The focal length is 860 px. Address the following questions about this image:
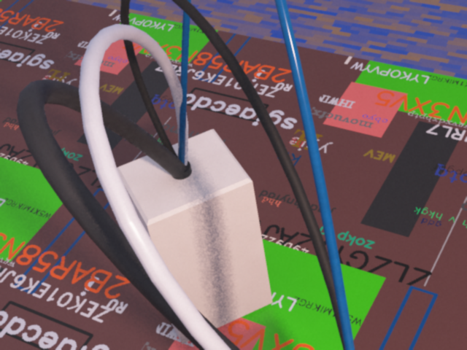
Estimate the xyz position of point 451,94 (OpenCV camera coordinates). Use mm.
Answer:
(184, -68, 723)

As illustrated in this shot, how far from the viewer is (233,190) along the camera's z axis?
505mm

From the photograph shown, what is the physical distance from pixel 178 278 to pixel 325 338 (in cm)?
10.8

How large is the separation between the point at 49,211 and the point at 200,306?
0.620ft

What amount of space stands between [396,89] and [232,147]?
153 mm

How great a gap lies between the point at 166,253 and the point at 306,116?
23.7cm

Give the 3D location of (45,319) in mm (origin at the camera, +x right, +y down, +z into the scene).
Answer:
(-133, 102, 603)

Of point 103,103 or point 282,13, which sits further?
point 103,103

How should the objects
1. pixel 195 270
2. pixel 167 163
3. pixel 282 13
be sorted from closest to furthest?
pixel 282 13 < pixel 167 163 < pixel 195 270

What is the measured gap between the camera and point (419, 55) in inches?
85.25

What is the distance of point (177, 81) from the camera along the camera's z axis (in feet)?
1.502

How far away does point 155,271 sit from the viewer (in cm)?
24.9

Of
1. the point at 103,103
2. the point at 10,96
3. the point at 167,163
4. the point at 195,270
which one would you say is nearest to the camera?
the point at 103,103

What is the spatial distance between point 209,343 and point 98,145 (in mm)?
70

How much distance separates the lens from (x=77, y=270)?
634mm

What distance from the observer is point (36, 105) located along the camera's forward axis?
31.6cm

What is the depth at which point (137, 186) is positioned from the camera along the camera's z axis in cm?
51.4

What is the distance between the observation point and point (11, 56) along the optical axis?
85.8 cm

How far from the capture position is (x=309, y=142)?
11.70 inches

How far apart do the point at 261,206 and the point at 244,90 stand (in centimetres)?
31.4

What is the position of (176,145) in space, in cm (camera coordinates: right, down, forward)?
(-3.6, -1.9, 53.7)

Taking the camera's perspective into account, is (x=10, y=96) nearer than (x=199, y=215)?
No

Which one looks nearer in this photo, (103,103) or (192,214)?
(103,103)
